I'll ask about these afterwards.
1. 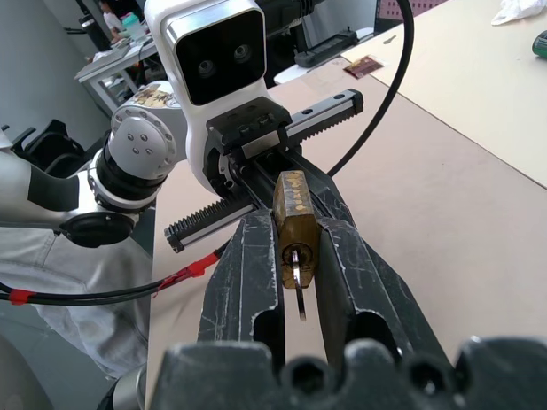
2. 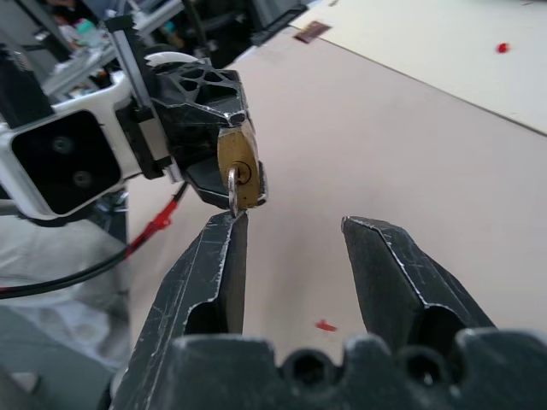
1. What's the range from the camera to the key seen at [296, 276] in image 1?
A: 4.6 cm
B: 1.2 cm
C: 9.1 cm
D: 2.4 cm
C
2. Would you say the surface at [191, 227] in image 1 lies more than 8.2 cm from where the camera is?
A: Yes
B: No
A
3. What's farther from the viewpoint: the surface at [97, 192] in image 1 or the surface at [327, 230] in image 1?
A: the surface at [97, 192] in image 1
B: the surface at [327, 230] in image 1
A
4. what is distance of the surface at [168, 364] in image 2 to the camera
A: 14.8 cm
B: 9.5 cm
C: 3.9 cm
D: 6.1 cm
D
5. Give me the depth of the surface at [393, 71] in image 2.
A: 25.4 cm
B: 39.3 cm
B
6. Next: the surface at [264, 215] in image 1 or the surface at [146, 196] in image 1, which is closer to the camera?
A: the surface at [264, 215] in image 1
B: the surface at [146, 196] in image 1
A
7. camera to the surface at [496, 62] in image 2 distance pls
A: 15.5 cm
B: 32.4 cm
B
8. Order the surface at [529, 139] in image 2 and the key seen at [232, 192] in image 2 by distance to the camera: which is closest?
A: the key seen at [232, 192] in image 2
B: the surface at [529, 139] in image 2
A
